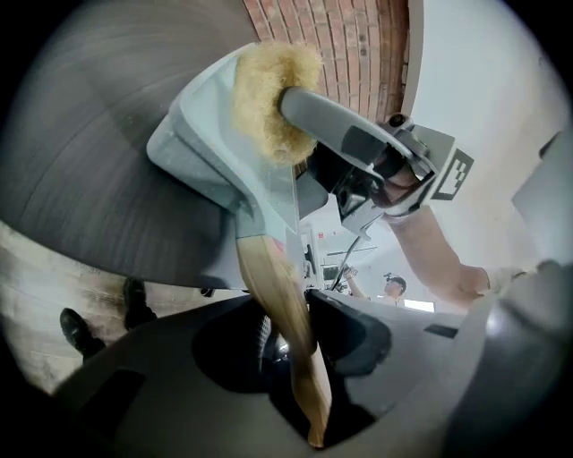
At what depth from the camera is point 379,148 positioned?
74 millimetres

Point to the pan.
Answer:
(201, 144)

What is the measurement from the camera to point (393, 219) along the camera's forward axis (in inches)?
5.82

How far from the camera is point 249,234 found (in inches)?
2.88

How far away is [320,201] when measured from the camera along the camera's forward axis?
1.118 meters

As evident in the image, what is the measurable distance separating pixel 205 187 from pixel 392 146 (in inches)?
4.67

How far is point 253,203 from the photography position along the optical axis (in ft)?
0.244

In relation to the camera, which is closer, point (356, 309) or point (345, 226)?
point (356, 309)

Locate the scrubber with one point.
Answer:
[268, 97]

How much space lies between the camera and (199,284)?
6.6cm

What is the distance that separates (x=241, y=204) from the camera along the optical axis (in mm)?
77

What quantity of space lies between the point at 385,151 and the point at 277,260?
11.1cm

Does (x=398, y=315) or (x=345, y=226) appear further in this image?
(x=345, y=226)

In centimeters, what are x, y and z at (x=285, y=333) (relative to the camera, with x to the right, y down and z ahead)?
(-0.2, 6.7, 7.2)

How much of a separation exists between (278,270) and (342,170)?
11.7 centimetres

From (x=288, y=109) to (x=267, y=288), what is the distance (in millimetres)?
110

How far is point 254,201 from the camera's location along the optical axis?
0.074 m

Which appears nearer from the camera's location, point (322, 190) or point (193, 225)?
point (193, 225)

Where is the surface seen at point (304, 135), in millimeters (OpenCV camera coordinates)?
(12, -71, 92)
